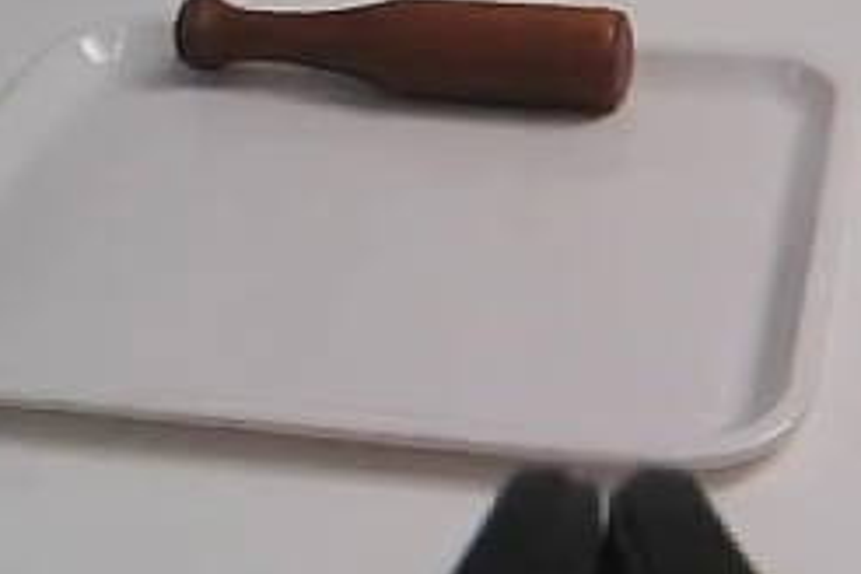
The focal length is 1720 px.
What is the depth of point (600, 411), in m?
0.421
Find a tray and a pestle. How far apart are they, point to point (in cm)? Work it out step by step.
Tray: pixel (306, 292), depth ≈ 46.8 cm
Pestle: pixel (411, 54), depth ≈ 54.6 cm
Gap across the image ≈ 7.4 cm
Depth gap = 54.6 - 46.8 = 7.8 cm
Straight-line distance = sqrt(gap across the image^2 + depth gap^2) = sqrt(7.4^2 + 7.8^2) = 10.8 cm
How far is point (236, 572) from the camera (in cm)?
38.0
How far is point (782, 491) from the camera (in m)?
0.395
